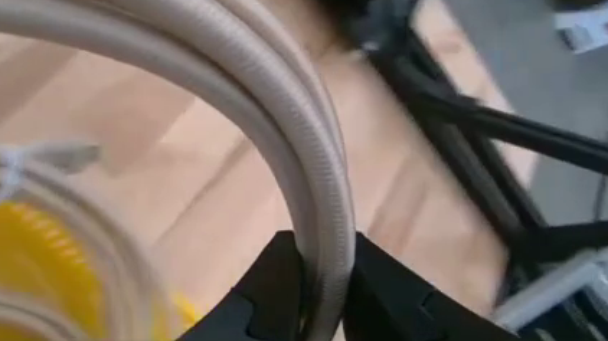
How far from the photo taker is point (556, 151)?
442mm

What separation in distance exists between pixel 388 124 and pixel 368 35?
8.9cm

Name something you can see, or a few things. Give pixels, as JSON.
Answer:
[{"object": "beige cable", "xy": [304, 158]}]

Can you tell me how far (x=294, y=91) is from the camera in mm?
79

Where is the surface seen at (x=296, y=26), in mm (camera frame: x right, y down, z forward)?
(-8, -128, 417)

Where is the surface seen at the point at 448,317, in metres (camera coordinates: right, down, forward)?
(0.020, 0.021, 0.066)

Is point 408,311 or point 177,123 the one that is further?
point 177,123

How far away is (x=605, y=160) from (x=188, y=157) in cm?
36.3

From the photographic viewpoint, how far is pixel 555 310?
1.924ft

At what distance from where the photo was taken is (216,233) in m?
0.323

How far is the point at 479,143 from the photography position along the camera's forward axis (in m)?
0.533

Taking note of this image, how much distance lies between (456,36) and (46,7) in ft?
1.937

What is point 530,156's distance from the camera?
25.48 inches

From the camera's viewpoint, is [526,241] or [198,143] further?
[526,241]

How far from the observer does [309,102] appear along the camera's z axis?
0.268 ft

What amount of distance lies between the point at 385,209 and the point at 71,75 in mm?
288

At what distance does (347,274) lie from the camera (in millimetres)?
87

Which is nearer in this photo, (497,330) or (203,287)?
(497,330)
